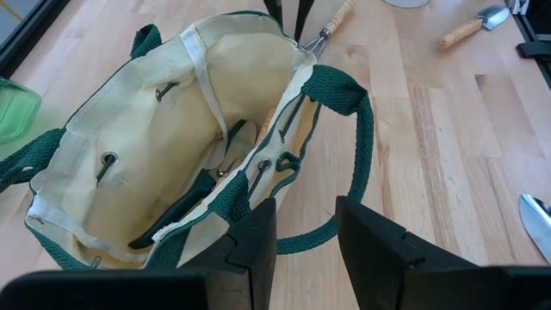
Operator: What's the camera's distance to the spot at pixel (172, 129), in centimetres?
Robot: The spot at pixel (172, 129) sits about 23.1 cm away.
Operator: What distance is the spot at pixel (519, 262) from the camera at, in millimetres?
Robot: I'd say 257 mm.
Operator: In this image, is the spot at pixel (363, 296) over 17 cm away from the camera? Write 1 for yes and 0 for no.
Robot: 0
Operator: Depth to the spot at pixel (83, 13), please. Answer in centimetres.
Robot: The spot at pixel (83, 13) sits about 44.3 cm away.
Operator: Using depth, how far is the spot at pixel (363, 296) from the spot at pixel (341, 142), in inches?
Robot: Looks like 10.0 in.
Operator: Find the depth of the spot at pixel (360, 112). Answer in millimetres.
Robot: I'd estimate 186 mm.
